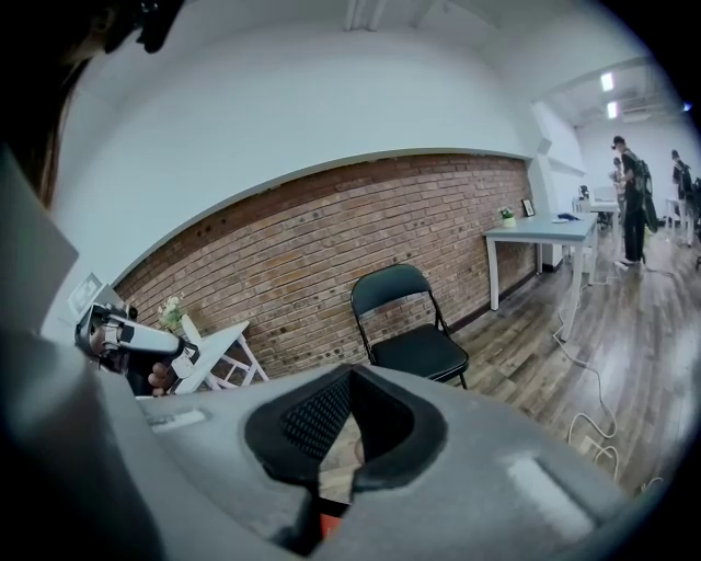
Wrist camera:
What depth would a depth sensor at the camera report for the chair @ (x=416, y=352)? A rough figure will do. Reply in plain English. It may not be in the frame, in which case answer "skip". 75 cm, roughly.
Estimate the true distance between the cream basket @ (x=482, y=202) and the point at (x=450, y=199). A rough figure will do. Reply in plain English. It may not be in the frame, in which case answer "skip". skip
